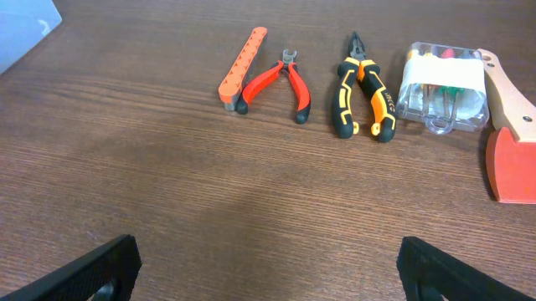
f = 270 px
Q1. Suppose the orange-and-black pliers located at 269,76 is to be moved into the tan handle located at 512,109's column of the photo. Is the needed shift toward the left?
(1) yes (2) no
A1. (2) no

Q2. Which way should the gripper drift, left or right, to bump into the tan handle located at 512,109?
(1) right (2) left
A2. (1) right

